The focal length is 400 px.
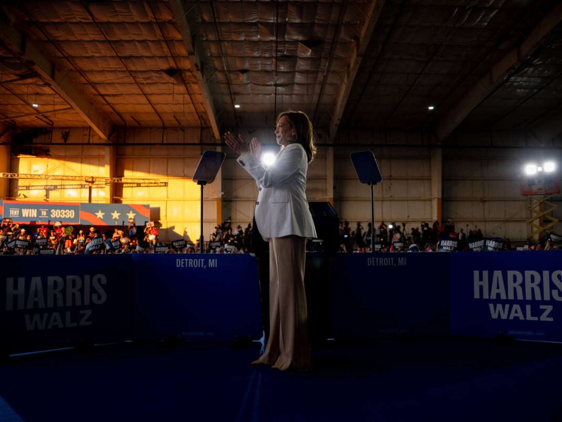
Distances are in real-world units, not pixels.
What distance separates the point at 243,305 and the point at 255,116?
17098 mm

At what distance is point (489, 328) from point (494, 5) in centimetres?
1133

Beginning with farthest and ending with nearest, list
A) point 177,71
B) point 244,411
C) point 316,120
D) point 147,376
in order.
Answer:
point 316,120 > point 177,71 > point 147,376 > point 244,411

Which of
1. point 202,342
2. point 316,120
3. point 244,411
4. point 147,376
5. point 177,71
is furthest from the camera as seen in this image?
point 316,120

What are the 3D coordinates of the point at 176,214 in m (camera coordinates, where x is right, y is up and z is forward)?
(-5.18, -0.17, 20.00)

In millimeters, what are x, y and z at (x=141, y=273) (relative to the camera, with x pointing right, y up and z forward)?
(-1320, -590, 3814)

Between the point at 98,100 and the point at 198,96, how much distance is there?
4455mm

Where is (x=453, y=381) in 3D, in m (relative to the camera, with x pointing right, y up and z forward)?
(1.08, -1.07, 2.50)

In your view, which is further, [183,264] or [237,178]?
[237,178]

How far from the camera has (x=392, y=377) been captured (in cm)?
260

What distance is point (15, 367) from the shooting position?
298 cm

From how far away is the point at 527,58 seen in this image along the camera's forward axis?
45.0ft

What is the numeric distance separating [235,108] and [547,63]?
12656mm

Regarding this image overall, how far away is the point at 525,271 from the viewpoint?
147 inches

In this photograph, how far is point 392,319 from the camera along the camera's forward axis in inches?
153

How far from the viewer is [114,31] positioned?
12.6 meters

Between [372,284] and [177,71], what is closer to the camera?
[372,284]

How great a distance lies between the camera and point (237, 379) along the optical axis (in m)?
2.58

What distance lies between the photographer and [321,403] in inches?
84.0

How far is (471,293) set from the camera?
3.93m

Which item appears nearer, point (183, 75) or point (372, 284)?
point (372, 284)

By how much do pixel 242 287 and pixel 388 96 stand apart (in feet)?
51.0

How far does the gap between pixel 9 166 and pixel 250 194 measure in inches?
472
